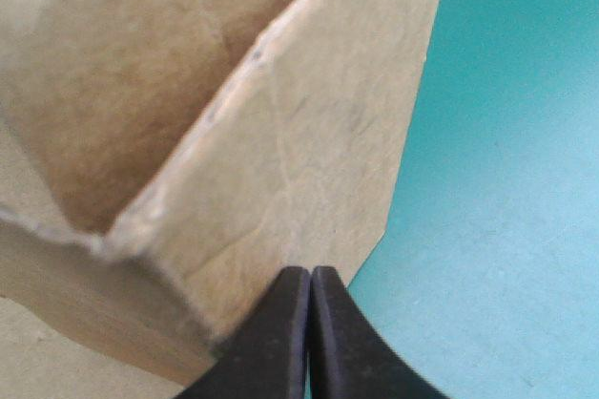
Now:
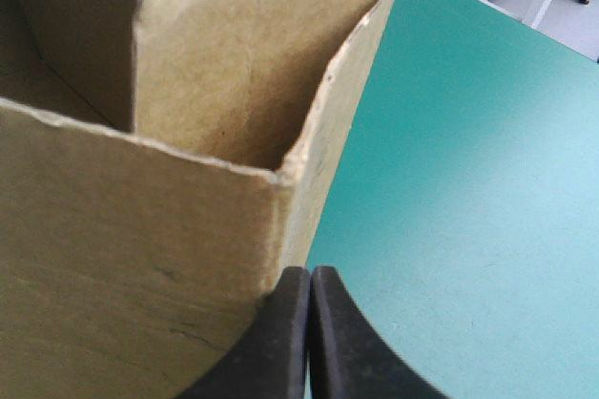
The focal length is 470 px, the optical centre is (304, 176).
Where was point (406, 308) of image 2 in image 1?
[518, 253]
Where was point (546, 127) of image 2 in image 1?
out of view
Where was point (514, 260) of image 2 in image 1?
out of view
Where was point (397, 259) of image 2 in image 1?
[511, 192]
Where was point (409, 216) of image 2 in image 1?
[533, 136]
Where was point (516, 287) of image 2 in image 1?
out of view
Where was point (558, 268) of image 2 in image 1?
out of view
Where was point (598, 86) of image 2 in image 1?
out of view
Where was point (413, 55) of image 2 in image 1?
out of view
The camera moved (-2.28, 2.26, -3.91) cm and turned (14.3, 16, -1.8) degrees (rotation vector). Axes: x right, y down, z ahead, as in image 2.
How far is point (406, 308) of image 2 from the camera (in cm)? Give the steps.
In image 1: (518, 253)
Lens distortion: small
Corrected for the turn = (518, 253) rotated by (-14.3, -16, 1.8) degrees = (379, 375)
Parallax in y = 375 - 308 = 67 px
Pixels from centre = 375 - 176 = 199 px
Depth = (focal length · move down - pixels from centre · move ahead) / parallax = (470 · 2.26 - 199 · (-3.91)) / 67 = (1062.2 - (-778.09)) / 67 = 1840.29 / 67 = 27.5 cm
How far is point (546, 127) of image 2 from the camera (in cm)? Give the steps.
In image 1: out of view, so can't triangulate
Estimated depth ≈ 40.6 cm
